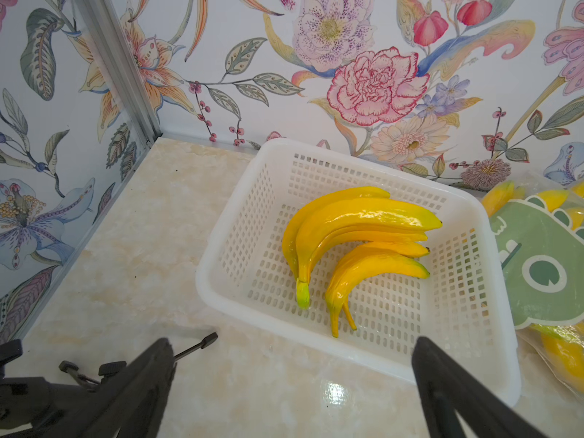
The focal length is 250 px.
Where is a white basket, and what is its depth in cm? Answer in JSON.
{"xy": [364, 356], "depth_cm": 24.1}
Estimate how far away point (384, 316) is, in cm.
36.6
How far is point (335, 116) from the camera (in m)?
0.463
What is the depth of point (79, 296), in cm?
33.7
